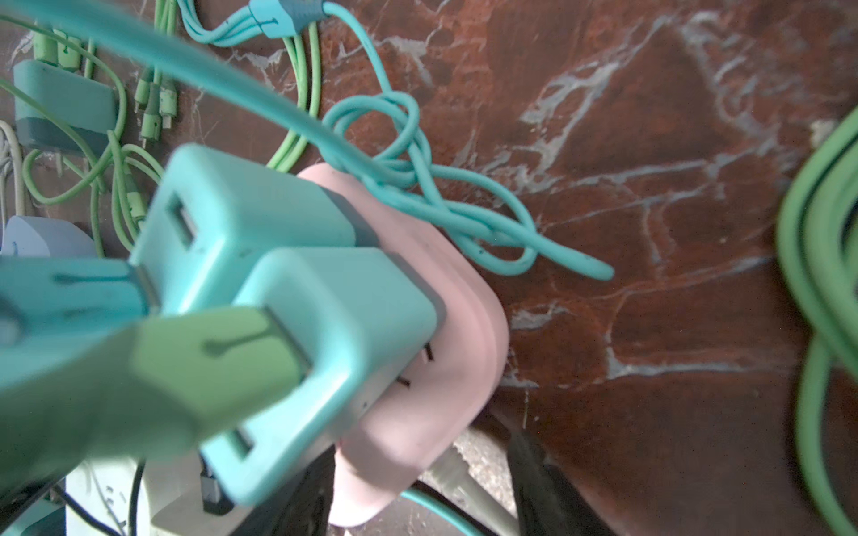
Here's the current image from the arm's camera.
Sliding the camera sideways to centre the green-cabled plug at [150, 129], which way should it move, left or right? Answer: Left.
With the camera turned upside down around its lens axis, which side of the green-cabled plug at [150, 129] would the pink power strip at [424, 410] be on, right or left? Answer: Left.
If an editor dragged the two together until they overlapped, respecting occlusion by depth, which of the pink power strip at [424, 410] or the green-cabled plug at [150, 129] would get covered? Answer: The green-cabled plug.
